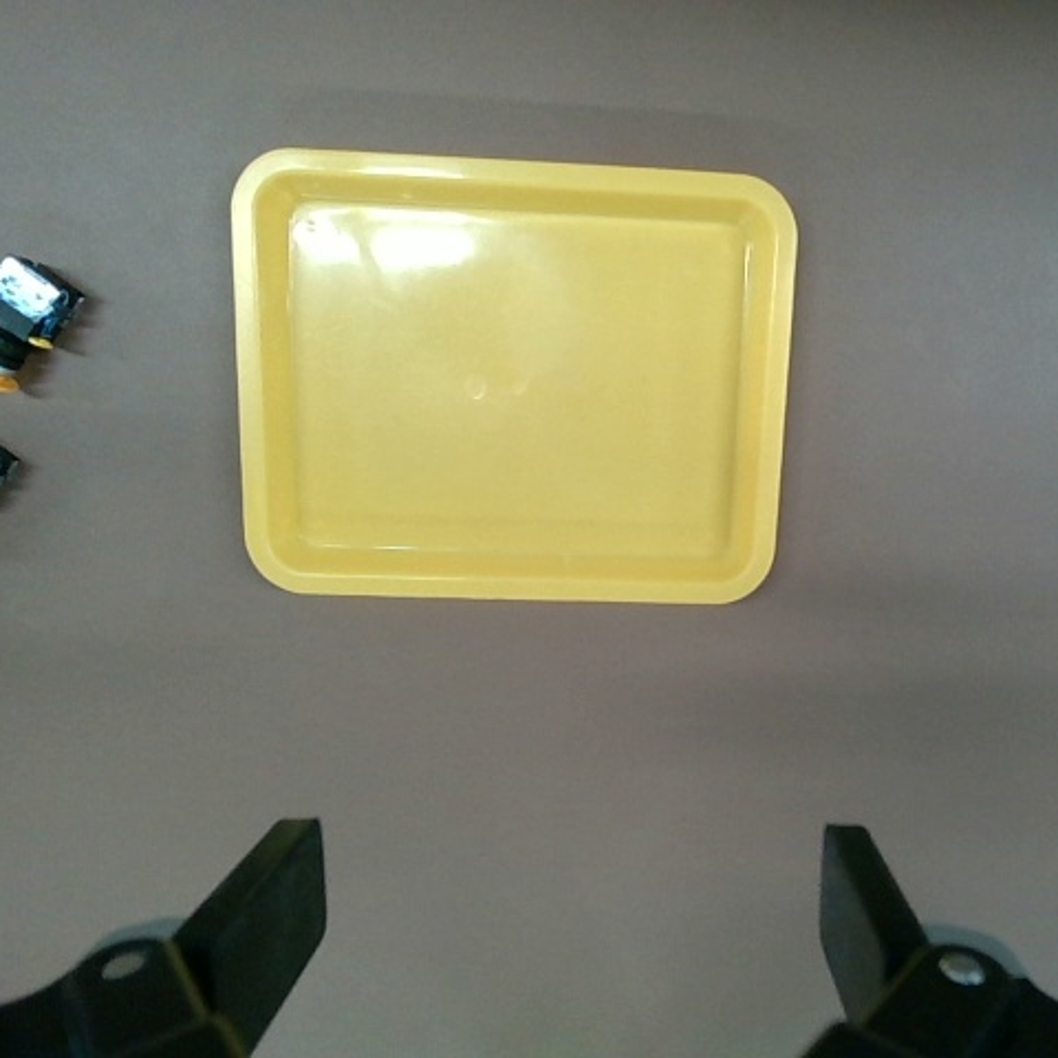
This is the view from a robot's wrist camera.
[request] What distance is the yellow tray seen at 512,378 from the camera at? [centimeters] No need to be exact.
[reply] 54 centimeters.
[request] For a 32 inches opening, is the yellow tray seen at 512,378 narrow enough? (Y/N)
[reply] Y.
